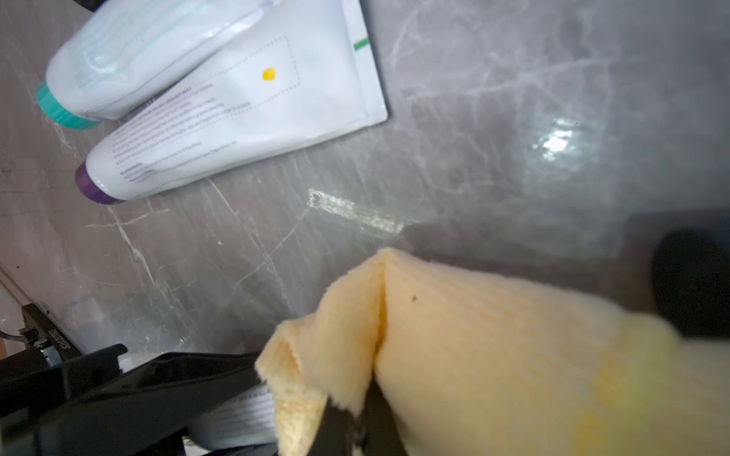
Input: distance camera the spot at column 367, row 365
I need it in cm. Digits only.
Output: 7.5
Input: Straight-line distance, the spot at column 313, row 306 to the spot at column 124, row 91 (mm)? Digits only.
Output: 133
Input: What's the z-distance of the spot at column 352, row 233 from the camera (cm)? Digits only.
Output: 10.1
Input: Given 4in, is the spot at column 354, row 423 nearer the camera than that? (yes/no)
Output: yes
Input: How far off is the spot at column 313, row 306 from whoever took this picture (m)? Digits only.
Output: 0.118
